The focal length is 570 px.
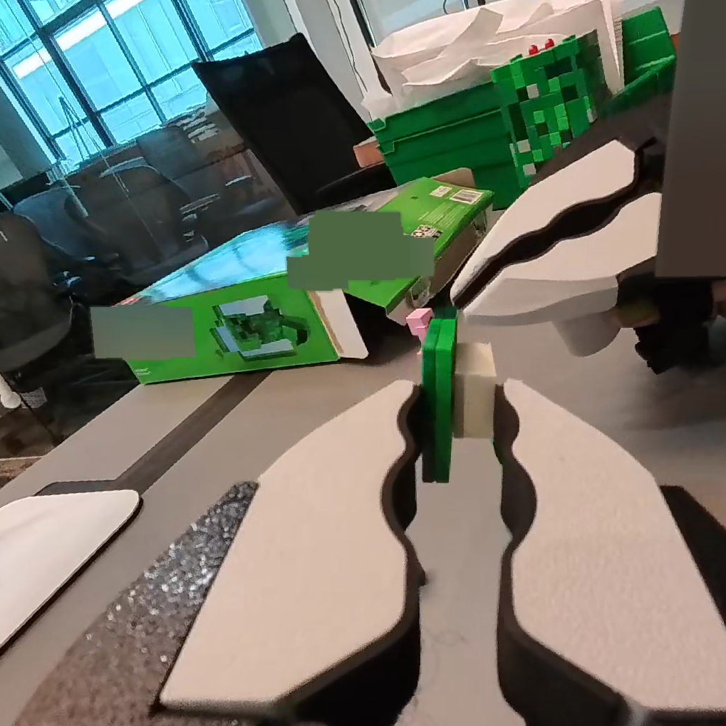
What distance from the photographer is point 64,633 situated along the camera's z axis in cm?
29.5

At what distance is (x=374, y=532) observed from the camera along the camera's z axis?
0.274 ft

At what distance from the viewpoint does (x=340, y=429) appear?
0.11 metres

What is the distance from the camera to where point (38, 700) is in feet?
0.21

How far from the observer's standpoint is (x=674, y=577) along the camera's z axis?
69 mm

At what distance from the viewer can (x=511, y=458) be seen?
0.10 meters

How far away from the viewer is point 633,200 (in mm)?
205

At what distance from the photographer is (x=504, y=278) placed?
8.12 inches

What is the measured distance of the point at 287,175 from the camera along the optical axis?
1.42m
